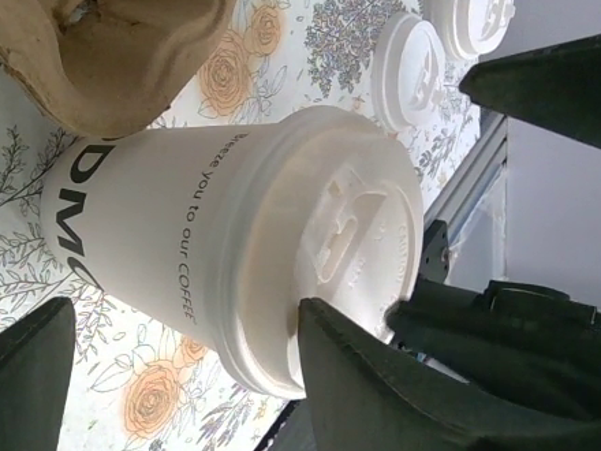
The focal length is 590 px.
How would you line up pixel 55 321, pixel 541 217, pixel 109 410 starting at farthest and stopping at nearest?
pixel 541 217, pixel 109 410, pixel 55 321

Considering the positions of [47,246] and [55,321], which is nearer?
[55,321]

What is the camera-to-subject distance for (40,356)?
108mm

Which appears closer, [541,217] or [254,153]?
[254,153]

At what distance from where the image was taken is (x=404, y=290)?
0.207 m

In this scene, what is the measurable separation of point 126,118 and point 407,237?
0.326 ft

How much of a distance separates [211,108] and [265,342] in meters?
0.169

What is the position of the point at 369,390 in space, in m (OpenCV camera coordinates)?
(0.010, 0.025, 0.093)

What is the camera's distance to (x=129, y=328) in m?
0.271

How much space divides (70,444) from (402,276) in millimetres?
167

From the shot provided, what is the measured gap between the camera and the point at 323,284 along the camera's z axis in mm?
166

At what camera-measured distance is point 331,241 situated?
6.48 inches

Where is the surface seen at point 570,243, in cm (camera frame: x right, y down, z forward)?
(33.4, 2.3, 80.9)

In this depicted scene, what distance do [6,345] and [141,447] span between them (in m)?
0.216

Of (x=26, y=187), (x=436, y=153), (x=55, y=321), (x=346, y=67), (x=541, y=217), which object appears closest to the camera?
(x=55, y=321)

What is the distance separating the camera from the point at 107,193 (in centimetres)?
18.9

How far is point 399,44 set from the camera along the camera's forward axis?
17.27 inches

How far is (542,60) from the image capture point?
0.188 m

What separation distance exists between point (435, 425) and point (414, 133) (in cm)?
47.1

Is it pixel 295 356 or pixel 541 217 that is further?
pixel 541 217

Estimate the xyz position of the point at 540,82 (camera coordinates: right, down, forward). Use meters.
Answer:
(0.072, -0.044, 0.194)

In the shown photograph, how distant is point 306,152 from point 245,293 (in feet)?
0.133

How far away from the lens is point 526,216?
2.675 feet
